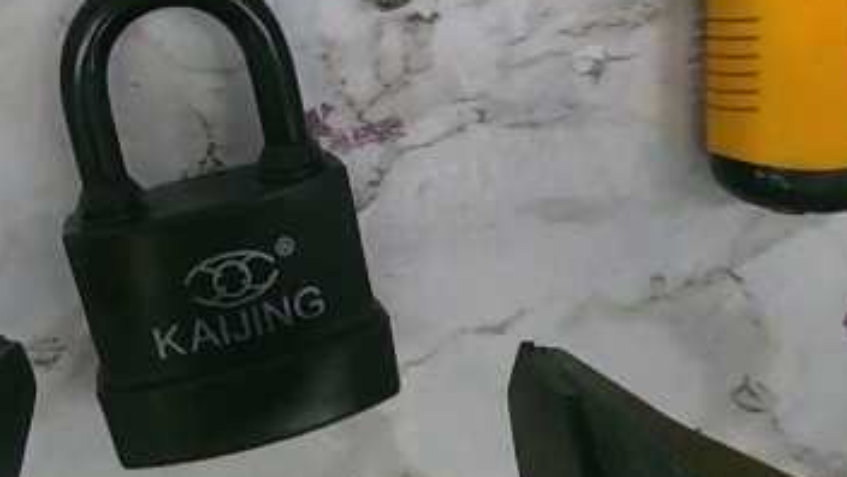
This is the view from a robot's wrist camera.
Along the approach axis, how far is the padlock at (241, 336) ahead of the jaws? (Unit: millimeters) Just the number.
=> 17
